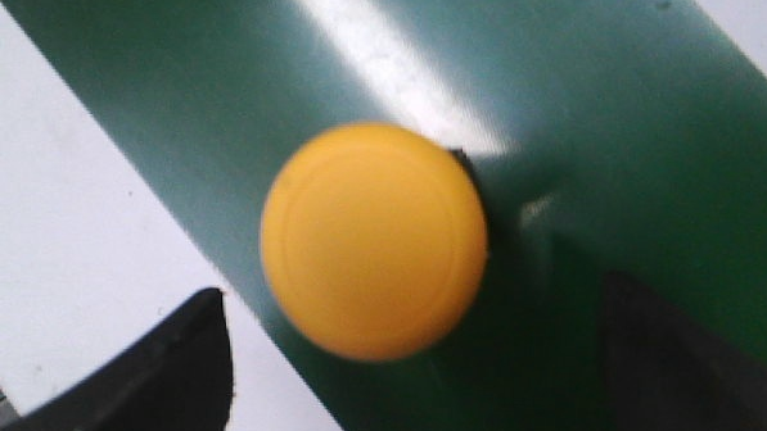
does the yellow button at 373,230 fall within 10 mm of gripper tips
no
